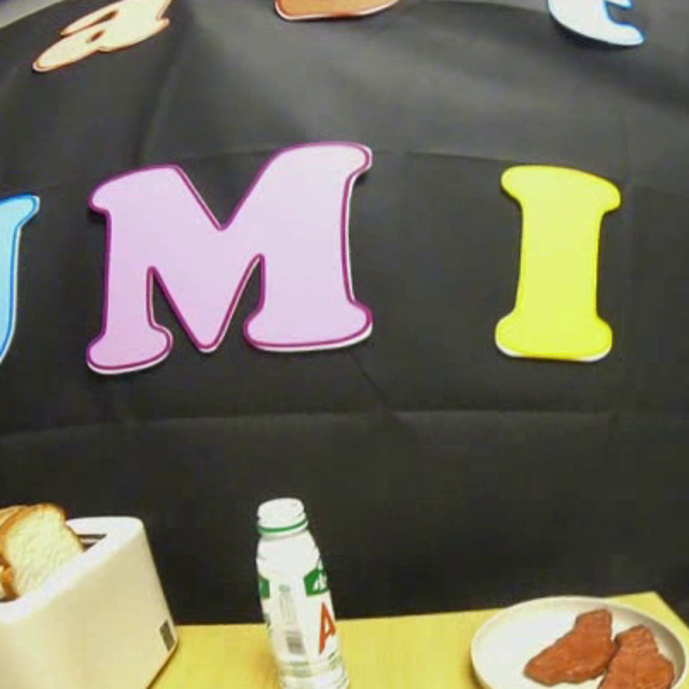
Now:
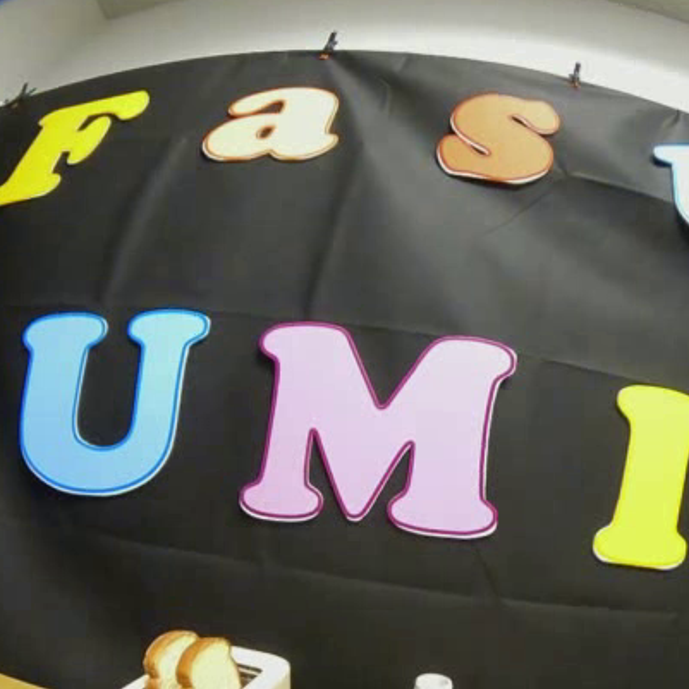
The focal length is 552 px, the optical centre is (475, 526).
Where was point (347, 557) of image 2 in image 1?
[211, 395]
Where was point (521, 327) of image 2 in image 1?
[377, 126]
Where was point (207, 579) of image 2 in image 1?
[66, 456]
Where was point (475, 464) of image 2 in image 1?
[336, 264]
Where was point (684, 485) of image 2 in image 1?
[598, 266]
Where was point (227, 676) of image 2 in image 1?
[65, 549]
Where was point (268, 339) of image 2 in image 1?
[98, 195]
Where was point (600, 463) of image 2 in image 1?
[489, 248]
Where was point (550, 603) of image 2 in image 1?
[453, 411]
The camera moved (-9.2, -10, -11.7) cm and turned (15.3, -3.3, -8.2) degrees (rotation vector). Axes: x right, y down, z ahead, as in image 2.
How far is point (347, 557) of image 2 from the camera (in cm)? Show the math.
In image 1: (211, 395)
Lens distortion: too large to triangulate
Depth by eye ≈ 76.1 cm
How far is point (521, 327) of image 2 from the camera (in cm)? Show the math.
In image 1: (377, 126)
Lens distortion: too large to triangulate
Depth by eye ≈ 78.8 cm
